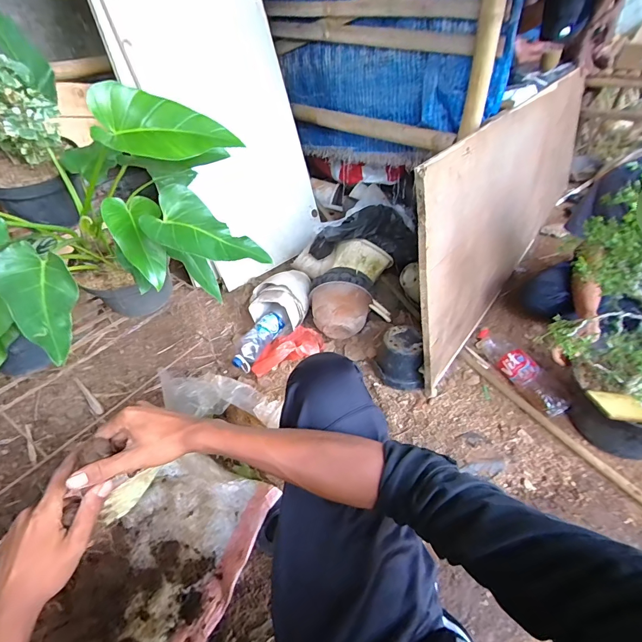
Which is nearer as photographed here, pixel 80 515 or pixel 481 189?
pixel 80 515

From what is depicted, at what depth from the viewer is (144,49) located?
1.145 m

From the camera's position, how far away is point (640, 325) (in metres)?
0.740

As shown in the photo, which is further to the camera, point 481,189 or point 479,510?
point 481,189

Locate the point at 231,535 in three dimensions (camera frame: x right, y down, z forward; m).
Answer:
(-0.195, 0.466, 0.795)

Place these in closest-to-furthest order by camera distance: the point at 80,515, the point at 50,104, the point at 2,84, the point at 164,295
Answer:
the point at 80,515 → the point at 2,84 → the point at 50,104 → the point at 164,295

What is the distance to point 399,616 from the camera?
1.283 ft

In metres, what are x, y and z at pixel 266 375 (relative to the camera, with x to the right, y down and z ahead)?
(-0.175, 0.175, 1.174)

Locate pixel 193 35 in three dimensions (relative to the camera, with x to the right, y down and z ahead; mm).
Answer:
(-434, -970, 1240)

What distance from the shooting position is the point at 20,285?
0.561 metres

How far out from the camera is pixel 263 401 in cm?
89.4

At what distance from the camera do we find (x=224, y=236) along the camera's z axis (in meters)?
0.635

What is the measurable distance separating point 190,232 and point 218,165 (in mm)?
1098

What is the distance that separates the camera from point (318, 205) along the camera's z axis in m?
1.733

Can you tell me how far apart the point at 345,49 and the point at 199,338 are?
1.215 meters

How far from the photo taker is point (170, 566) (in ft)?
2.542

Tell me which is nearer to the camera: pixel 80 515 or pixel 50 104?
pixel 80 515

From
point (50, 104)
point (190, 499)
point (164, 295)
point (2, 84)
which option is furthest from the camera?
point (164, 295)

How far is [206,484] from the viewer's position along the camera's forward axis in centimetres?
85.0

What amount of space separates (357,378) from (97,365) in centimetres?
113.1

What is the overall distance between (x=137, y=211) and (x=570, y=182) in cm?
241.7

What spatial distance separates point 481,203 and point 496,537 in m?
0.948

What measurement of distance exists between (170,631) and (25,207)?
3.122ft
